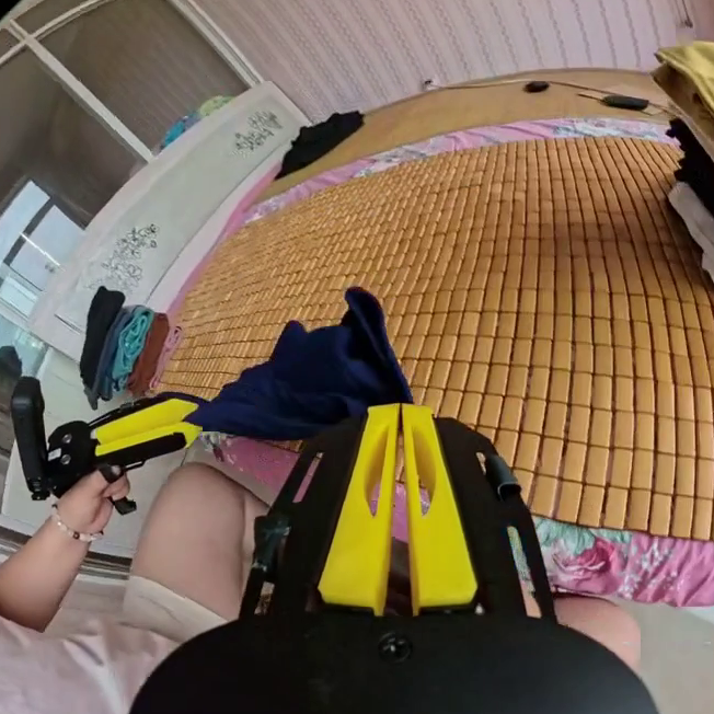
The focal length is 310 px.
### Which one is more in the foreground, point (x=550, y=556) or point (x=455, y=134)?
Point (x=550, y=556).

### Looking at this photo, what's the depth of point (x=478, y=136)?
Approximately 0.812 m.

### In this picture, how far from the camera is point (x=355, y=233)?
Roughly 0.782 m from the viewpoint.

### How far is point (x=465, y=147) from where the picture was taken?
That's 0.798 m.

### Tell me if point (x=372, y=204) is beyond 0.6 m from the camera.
Yes

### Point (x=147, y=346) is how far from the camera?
The camera is 0.977 m from point (x=147, y=346).

